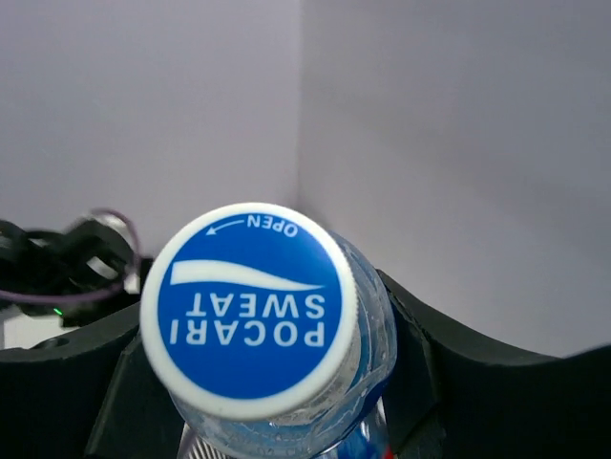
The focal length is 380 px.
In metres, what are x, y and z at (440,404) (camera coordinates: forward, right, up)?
(0.069, 0.025, -0.031)

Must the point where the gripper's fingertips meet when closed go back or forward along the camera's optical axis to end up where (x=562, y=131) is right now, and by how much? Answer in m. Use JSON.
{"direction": "forward", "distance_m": 0.280}

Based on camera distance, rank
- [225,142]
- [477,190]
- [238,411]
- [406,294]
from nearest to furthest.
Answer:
[238,411]
[406,294]
[477,190]
[225,142]

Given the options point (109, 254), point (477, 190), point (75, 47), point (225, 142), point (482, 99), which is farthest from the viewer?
point (225, 142)

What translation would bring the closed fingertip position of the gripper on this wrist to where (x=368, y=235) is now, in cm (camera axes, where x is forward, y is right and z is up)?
(66.4, 14.3, 1.6)

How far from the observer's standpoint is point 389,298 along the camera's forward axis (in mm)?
109

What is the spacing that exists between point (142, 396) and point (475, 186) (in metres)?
0.557

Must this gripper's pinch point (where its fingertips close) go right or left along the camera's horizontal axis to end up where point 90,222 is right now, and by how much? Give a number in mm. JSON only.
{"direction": "left", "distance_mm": 231}

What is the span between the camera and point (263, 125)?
2.810 ft

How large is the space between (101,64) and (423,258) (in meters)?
0.655

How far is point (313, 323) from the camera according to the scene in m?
0.069

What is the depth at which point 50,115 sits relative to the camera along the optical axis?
0.620 m

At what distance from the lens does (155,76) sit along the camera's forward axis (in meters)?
0.677

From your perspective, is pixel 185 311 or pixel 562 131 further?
pixel 562 131

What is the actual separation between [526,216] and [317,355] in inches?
20.67

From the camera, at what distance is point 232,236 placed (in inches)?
3.06

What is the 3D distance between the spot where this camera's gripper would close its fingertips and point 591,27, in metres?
0.439

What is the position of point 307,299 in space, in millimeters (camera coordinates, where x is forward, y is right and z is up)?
(71, 0, -12)

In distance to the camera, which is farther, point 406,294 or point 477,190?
point 477,190

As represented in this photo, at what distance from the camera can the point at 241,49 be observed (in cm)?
73.5

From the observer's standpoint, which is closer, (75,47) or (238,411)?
(238,411)

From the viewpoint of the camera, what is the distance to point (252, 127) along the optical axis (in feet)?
2.769

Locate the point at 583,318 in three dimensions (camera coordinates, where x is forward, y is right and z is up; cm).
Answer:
(47.8, 35.9, -10.8)

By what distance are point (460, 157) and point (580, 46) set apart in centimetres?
19.5

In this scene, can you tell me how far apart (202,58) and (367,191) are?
41.0cm

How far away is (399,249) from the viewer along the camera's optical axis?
2.440 feet

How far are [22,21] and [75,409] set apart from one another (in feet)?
2.292
